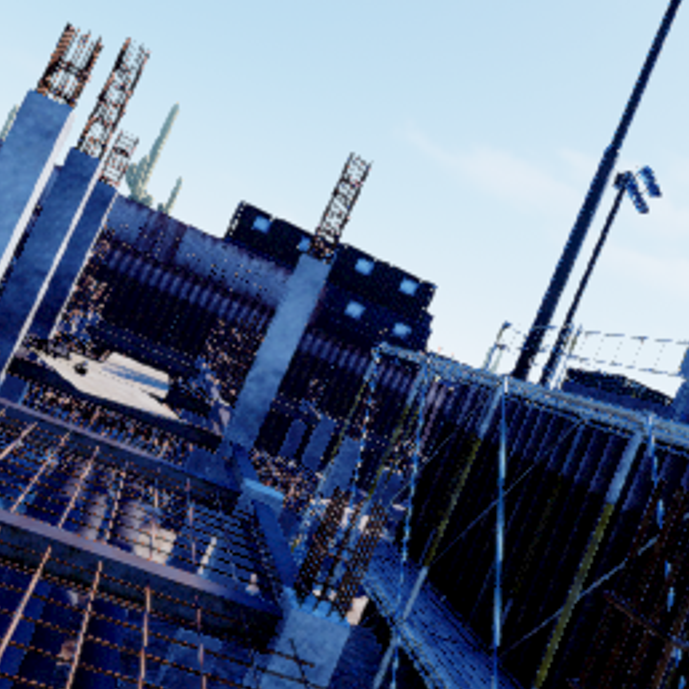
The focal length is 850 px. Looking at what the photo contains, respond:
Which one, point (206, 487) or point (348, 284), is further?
point (348, 284)

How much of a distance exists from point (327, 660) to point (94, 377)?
38.5 ft

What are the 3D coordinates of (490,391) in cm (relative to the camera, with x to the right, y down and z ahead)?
(297, 92, 1704)

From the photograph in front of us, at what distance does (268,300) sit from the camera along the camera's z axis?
44951mm

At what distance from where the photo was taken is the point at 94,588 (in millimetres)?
7257

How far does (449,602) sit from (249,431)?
541 centimetres

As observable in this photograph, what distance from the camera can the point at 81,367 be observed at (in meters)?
17.9

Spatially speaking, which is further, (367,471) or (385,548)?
(367,471)

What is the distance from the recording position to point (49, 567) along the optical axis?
25.8 feet

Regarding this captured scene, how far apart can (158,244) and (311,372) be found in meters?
10.1

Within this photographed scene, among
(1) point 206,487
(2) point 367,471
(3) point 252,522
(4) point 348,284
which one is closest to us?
(3) point 252,522

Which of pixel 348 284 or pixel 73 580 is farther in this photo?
pixel 348 284

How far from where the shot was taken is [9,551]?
7787 millimetres

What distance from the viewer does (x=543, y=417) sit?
1479 centimetres

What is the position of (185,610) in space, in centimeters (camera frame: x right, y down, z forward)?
(-144, 245, 811)

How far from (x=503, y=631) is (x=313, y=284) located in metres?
8.01

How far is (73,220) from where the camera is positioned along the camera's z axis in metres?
17.0

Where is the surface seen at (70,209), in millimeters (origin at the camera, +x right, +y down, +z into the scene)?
(-5266, -2654, 16946)

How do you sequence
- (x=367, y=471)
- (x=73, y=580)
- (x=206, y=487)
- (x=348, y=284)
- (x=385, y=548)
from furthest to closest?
(x=348, y=284) → (x=367, y=471) → (x=385, y=548) → (x=206, y=487) → (x=73, y=580)

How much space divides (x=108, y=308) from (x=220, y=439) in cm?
2487

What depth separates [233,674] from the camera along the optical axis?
15385 millimetres

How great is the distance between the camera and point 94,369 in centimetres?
1921

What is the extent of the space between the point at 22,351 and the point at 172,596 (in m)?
14.1
